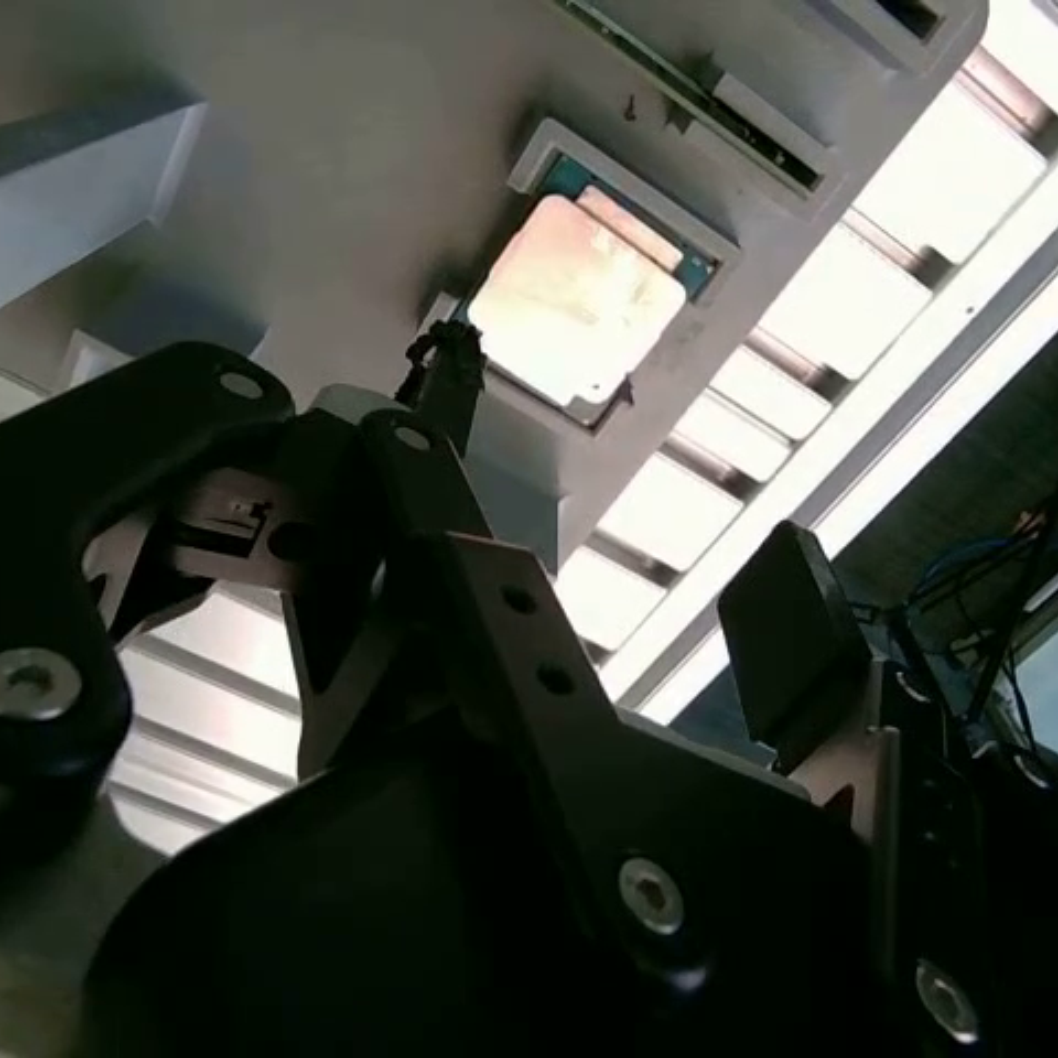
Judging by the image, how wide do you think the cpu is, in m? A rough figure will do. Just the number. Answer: 0.04
